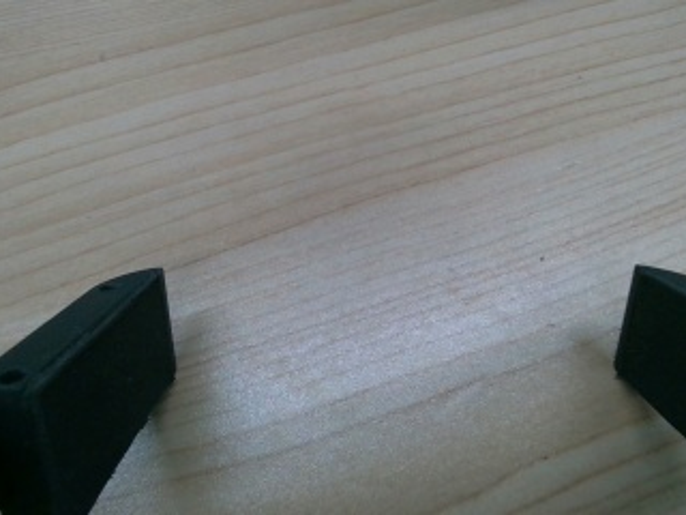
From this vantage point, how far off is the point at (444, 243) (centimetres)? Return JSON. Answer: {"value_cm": 14.7}
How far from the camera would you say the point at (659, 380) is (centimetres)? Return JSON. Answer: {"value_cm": 9.0}
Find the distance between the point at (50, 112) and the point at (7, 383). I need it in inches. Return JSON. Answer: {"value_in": 5.9}
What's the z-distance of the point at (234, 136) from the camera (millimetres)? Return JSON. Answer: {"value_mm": 168}
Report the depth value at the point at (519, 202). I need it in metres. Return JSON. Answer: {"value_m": 0.154}
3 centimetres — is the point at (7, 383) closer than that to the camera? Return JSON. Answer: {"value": false}
